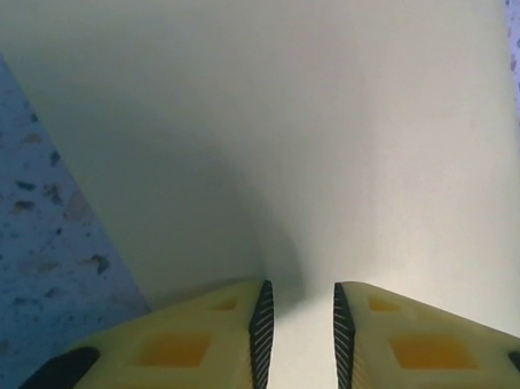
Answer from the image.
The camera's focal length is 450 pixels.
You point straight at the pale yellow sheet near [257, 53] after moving 0.3 inches to the left and 2.0 inches up.
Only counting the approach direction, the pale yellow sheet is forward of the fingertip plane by 0.5 inches.
